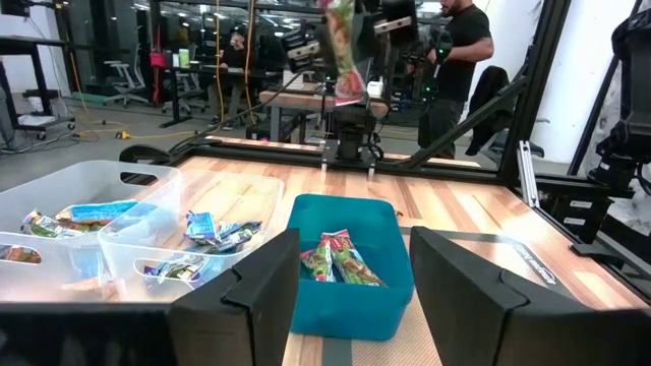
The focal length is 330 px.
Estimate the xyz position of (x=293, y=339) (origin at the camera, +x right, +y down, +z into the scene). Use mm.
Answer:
(-31, 139, 298)

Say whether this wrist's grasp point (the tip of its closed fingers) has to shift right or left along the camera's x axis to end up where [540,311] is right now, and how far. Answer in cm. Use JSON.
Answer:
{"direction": "right", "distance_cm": 2.6}

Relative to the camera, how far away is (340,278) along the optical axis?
372 mm

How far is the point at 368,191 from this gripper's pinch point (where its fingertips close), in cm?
55.1

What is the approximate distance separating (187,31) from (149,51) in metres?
0.65

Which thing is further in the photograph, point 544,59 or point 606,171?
point 606,171

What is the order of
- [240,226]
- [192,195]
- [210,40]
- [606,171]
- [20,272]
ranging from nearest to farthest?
[20,272]
[240,226]
[192,195]
[606,171]
[210,40]

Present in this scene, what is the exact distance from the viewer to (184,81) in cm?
374.0

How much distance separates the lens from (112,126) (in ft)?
11.78

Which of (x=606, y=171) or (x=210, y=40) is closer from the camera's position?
(x=606, y=171)

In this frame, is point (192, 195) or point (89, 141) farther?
point (89, 141)

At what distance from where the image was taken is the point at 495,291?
64 mm

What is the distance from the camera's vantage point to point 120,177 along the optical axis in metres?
0.46

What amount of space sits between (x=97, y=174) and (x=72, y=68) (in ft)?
14.89

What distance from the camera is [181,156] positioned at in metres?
0.72

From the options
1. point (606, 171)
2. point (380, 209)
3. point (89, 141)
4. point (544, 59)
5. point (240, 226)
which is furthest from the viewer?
point (89, 141)

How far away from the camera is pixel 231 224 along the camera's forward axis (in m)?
0.41

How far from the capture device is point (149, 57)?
3814 mm

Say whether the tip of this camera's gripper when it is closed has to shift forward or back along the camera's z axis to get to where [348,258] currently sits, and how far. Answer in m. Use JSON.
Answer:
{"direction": "forward", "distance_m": 0.271}

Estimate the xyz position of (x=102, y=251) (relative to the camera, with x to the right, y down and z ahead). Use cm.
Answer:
(-20.3, 5.9, 29.4)

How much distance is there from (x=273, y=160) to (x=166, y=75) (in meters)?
3.67

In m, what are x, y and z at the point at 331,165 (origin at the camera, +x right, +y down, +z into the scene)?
(0.007, -0.049, 0.770)

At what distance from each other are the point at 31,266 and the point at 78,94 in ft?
15.57

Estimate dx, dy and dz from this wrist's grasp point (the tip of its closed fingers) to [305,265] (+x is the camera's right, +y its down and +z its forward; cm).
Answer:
(-3.6, 7.3, 27.3)

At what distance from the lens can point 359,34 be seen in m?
0.42

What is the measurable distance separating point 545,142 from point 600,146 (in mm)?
3027

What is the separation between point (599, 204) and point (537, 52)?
377mm
